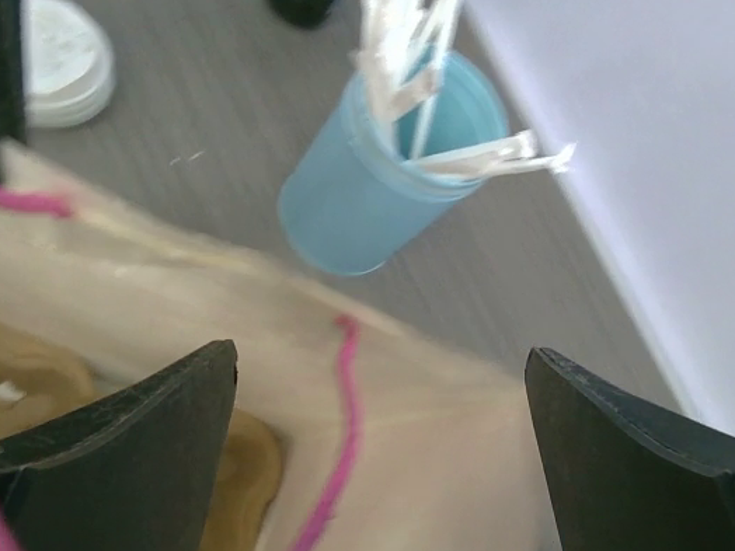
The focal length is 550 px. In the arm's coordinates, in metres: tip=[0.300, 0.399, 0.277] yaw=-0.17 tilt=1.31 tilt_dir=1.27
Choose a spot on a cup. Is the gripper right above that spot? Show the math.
Cup: pixel (352, 202)
Where the gripper would land: (204, 456)
Error right in the picture ≈ 0.055 m
Error up in the picture ≈ 0.153 m
Picture right, in the arm's axes = (cos(yaw), sin(yaw)) = (cos(-0.17), sin(-0.17)) = (0.986, -0.169)
Picture up, in the arm's axes = (-sin(yaw), cos(yaw)) = (0.169, 0.986)
Move = error right × picture right + error up × picture up = 0.055 × (0.986, -0.169) + 0.153 × (0.169, 0.986) = (0.080, 0.142) m
Target = tip + move = (0.300, 0.399) + (0.080, 0.142) = (0.380, 0.541) m
Length of the move = √(0.080² + 0.142²) = 0.163 m
Lined up (within 0.02 m)? 0.163 ≥ 0.02, so no
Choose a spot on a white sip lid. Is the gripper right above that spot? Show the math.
White sip lid: pixel (69, 59)
Where the gripper would land: (204, 456)
Error right in the picture ≈ -0.130 m
Error up in the picture ≈ 0.247 m
Picture right, in the arm's axes = (cos(yaw), sin(yaw)) = (cos(-0.17), sin(-0.17)) = (0.986, -0.169)
Picture up, in the arm's axes = (-sin(yaw), cos(yaw)) = (0.169, 0.986)
Move = error right × picture right + error up × picture up = -0.130 × (0.986, -0.169) + 0.247 × (0.169, 0.986) = (-0.086, 0.266) m
Target = tip + move = (0.300, 0.399) + (-0.086, 0.266) = (0.214, 0.665) m
Length of the move = √((-0.086)² + 0.266²) = 0.280 m
Lined up (within 0.02 m)? 0.280 ≥ 0.02, so no
